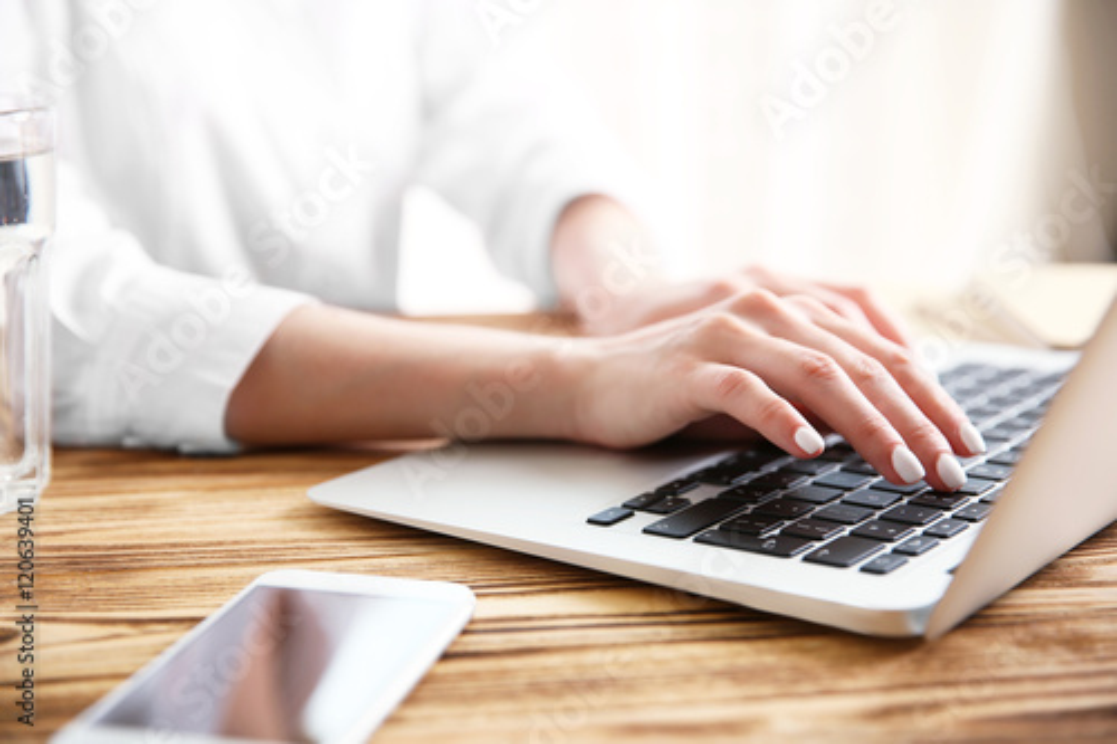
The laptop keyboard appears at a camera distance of 22.8 inches.
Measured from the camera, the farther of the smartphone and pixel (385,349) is pixel (385,349).
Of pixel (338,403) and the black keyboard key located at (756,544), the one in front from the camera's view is the black keyboard key located at (756,544).
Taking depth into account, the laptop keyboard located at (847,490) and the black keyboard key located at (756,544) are 2.5 inches apart.
